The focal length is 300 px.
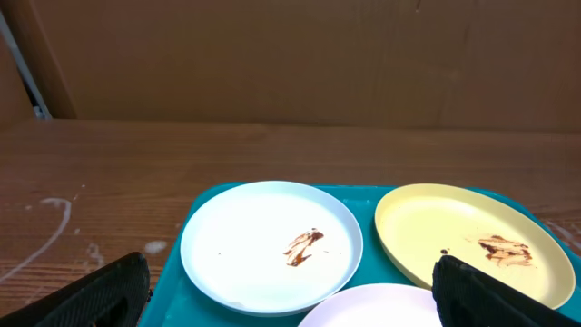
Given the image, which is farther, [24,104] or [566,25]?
[24,104]

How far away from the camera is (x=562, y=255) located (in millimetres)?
297

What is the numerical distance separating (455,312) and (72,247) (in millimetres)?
372

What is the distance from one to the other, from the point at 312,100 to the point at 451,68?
10.69 inches

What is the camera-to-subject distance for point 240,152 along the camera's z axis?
1.691 ft

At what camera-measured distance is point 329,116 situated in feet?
2.032

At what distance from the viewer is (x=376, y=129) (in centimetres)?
61.6

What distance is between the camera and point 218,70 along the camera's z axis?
58.5 centimetres

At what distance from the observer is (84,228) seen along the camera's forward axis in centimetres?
34.3

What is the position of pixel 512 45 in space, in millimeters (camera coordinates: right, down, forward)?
(407, -218, 536)

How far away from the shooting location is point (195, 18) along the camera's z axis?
0.538m

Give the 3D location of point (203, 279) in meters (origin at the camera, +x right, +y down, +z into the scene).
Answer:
(-0.080, 0.106, 0.271)

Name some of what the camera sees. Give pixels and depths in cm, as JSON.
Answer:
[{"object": "back white plate", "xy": [271, 244], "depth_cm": 32.0}, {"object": "cardboard wall", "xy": [290, 54], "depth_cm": 55.8}, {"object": "yellow-green plate", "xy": [472, 244], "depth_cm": 32.8}]

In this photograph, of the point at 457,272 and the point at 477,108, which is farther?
the point at 477,108

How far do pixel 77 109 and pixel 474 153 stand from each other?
83.4cm

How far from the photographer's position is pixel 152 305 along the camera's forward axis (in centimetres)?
24.5

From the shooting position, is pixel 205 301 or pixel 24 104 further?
pixel 24 104

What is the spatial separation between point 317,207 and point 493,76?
1.539ft
